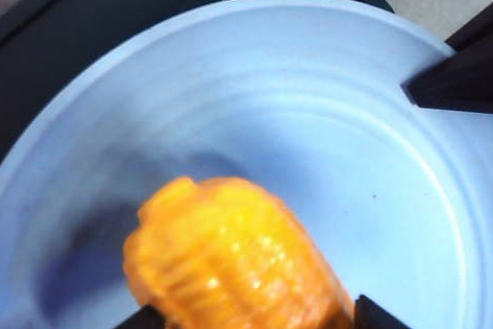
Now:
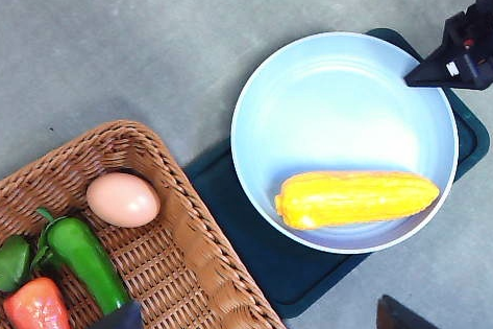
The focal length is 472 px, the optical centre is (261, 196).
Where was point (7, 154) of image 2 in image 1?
out of view
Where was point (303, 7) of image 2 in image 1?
out of view
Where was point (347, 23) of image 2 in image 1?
out of view
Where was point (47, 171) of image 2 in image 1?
out of view
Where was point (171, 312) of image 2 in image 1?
out of view
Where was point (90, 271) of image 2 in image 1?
out of view
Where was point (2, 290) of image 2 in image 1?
out of view
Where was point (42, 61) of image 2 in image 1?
out of view
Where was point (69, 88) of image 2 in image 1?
out of view
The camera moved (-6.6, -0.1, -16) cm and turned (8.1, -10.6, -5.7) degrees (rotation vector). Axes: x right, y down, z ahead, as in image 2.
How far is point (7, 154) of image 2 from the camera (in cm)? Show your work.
Same point in image 1: out of view, so can't triangulate
Depth ≈ 43.4 cm
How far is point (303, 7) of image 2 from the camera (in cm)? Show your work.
Same point in image 1: out of view, so can't triangulate
Depth ≈ 48.4 cm
